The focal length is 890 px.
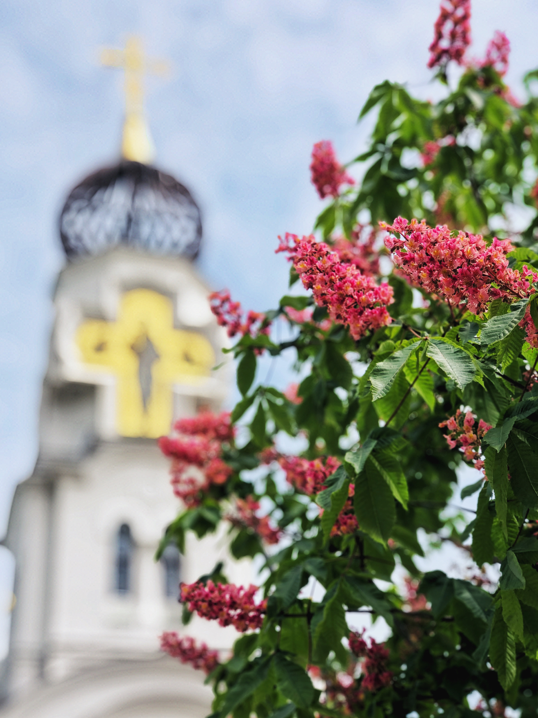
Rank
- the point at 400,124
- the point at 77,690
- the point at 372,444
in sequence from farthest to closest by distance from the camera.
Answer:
the point at 77,690 → the point at 400,124 → the point at 372,444

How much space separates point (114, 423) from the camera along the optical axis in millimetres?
15719

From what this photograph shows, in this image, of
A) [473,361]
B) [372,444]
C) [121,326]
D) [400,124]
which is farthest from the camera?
[121,326]

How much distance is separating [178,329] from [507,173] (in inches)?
463

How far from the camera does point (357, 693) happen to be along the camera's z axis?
12.1ft

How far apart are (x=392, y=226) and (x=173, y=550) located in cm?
1380

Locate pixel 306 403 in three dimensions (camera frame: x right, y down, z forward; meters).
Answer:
(0.16, 0.19, 3.73)

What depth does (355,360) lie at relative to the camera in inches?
152

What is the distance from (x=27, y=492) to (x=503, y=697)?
1290 centimetres

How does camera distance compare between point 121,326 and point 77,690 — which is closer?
point 77,690

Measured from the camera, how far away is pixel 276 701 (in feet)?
10.8

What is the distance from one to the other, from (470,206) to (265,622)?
2.92 m

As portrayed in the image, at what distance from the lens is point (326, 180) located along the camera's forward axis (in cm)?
424

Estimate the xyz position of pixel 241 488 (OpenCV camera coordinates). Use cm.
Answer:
(-15, 69, 470)

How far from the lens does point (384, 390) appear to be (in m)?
2.00

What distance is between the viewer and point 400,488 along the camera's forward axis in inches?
95.8

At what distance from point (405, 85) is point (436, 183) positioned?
0.62 m

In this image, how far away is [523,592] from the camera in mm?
2195

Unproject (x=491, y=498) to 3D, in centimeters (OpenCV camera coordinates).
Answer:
(61, 38, 242)

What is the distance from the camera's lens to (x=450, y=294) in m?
2.15

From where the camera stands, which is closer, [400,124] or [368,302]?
[368,302]

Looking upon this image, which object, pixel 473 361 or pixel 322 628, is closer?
pixel 473 361

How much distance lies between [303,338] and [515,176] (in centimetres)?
240
